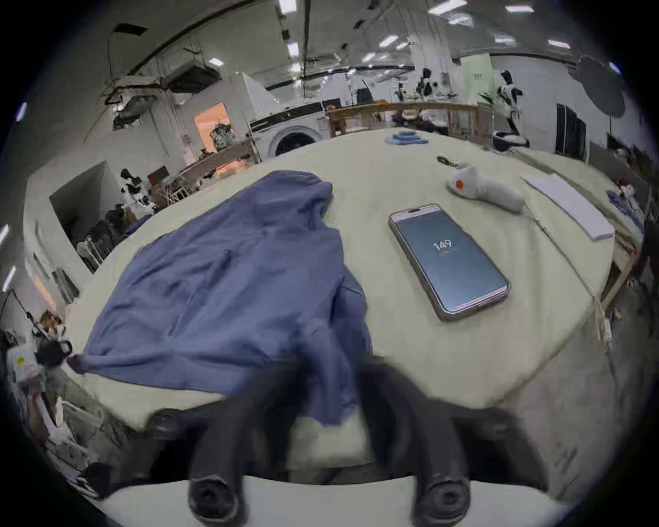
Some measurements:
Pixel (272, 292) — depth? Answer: It's roughly 19.5cm from the lens.
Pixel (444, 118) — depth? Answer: It's roughly 313.3cm from the lens.
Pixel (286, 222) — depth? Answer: It's roughly 27.3cm from the lens.
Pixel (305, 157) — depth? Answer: It's roughly 70.0cm from the lens.
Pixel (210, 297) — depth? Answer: It's roughly 22.1cm from the lens.
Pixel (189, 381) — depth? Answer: It's roughly 13.6cm from the lens.
